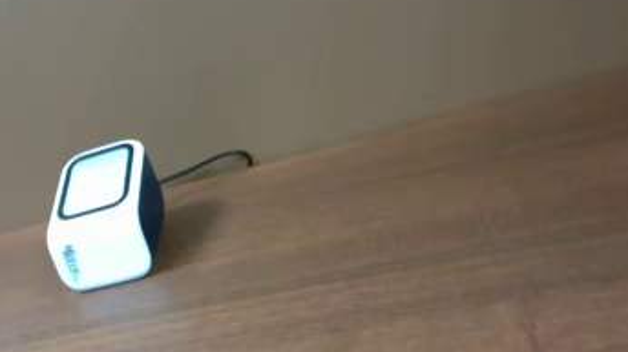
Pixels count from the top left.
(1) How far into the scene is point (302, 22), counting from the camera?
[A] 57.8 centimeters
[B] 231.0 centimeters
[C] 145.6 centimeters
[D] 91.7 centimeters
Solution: [A]
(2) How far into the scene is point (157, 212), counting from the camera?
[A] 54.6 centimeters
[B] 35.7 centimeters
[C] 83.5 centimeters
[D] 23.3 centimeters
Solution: [A]
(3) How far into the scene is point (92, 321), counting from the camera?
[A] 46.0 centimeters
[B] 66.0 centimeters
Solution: [A]
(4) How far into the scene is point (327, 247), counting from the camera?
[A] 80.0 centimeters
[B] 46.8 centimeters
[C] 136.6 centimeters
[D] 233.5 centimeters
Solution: [B]
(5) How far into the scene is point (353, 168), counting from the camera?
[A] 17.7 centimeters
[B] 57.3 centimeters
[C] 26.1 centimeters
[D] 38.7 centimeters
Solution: [B]
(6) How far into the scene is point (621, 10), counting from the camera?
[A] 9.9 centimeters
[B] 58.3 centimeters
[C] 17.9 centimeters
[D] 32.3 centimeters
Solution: [B]
